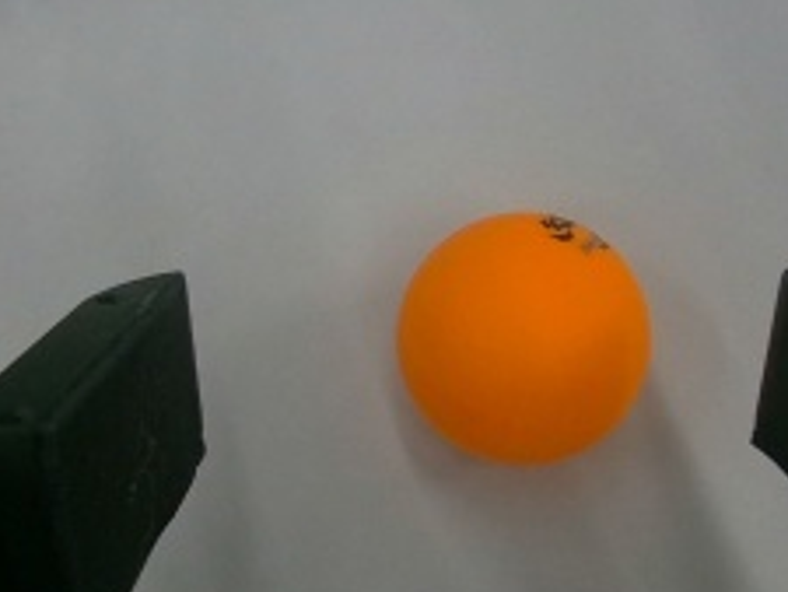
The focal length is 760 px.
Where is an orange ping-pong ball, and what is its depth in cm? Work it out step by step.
Pixel: (523, 338)
Opposite edges: (397, 339), (649, 339)
Size in pixels = 649 - 397 = 252 px
True size ≈ 3.8 cm
Distance from the camera = focal length * true size / size in pixels = 760 * 3.8 / 252 = 11.5 cm
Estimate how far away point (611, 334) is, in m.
0.109
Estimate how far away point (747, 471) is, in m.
0.135
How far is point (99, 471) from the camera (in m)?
0.073
